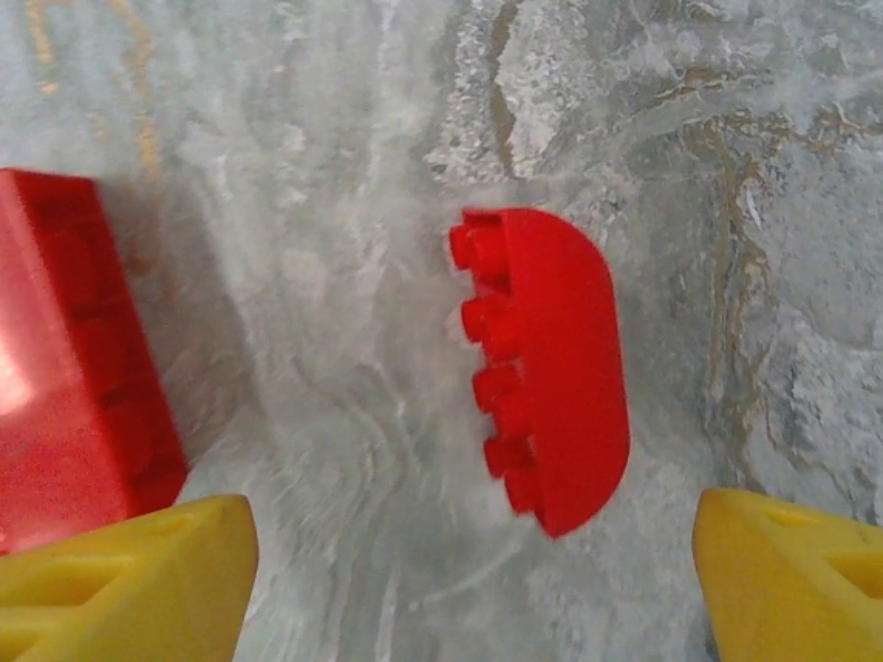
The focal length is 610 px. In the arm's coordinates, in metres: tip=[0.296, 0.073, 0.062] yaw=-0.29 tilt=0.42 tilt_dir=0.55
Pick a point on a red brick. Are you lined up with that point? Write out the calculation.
Red brick: at (65, 337)
Where the gripper would land: (416, 422)
Gap right in the picture ≈ -0.058 m
Gap up in the picture ≈ 0.031 m
Picture right, in the arm's axes = (cos(yaw), sin(yaw)) = (cos(-0.29), sin(-0.29)) = (0.958, -0.286)
Picture up, in the arm's axes = (-sin(yaw), cos(yaw)) = (0.286, 0.958)
Move = gap right × picture right + gap up × picture up = -0.058 × (0.958, -0.286) + 0.031 × (0.286, 0.958) = (-0.047, 0.046) m
Goal = tip + move = (0.296, 0.073) + (-0.047, 0.046) = (0.249, 0.119) m
Distance to move = √((-0.047)² + 0.046²) = 0.066 m
Lined up (within 0.02 m)? 0.066 ≥ 0.02, so no
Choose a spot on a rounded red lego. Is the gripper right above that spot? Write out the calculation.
Rounded red lego: at (548, 368)
Where the gripper would land: (416, 422)
Gap right in the picture ≈ 0.018 m
Gap up in the picture ≈ 0.019 m
Picture right, in the arm's axes = (cos(yaw), sin(yaw)) = (cos(-0.29), sin(-0.29)) = (0.958, -0.286)
Picture up, in the arm's axes = (-sin(yaw), cos(yaw)) = (0.286, 0.958)
Move = gap right × picture right + gap up × picture up = 0.018 × (0.958, -0.286) + 0.019 × (0.286, 0.958) = (0.023, 0.013) m
Goal = tip + move = (0.296, 0.073) + (0.023, 0.013) = (0.319, 0.086) m
Distance to move = √(0.023² + 0.013²) = 0.026 m
Lined up (within 0.02 m)? 0.026 ≥ 0.02, so no
